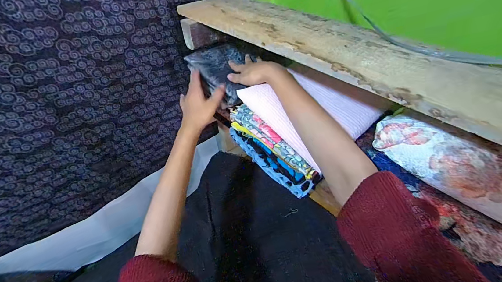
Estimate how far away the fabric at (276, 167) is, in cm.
40.3
